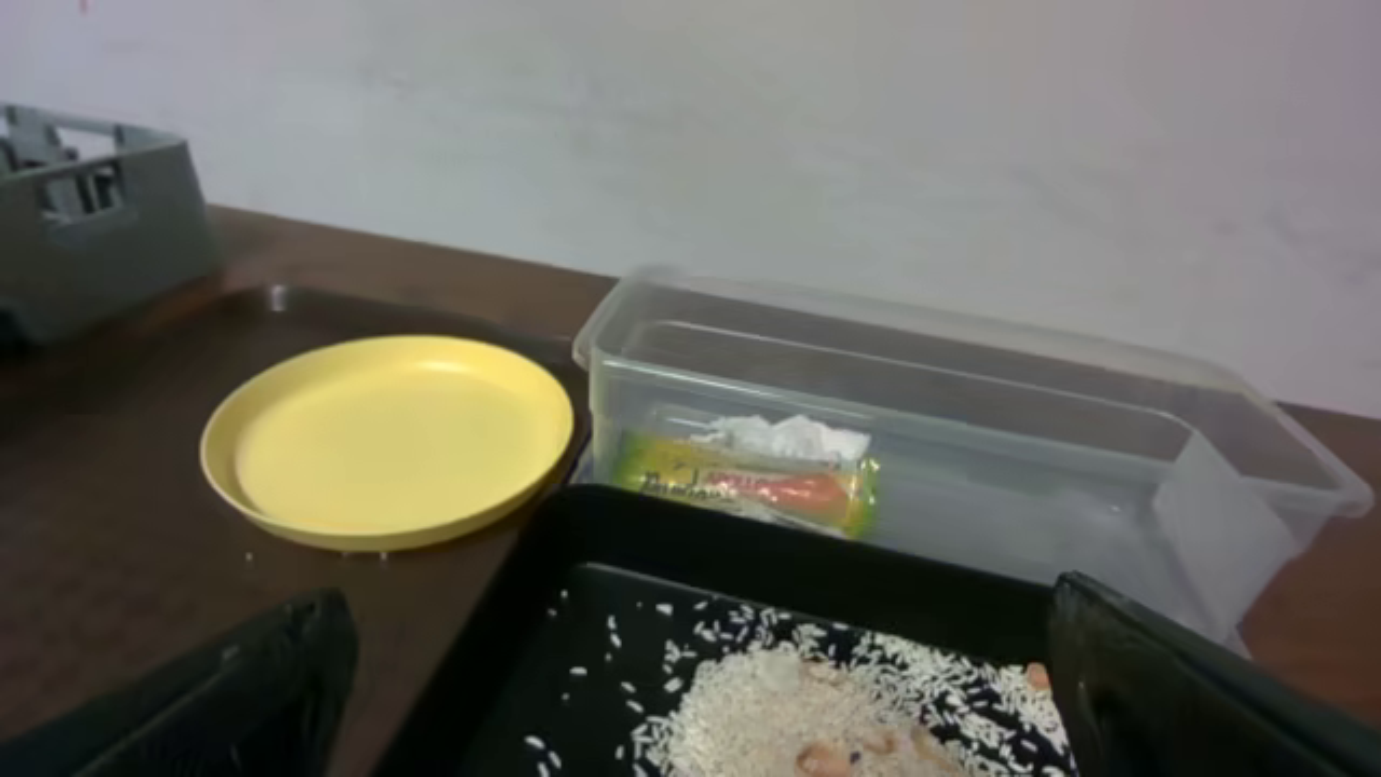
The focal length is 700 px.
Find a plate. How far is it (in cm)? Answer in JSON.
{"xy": [385, 441], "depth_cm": 38.6}
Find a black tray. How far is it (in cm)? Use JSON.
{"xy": [620, 549], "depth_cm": 32.2}
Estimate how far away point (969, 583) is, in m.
0.293
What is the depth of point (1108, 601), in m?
0.080
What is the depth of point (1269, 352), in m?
0.545
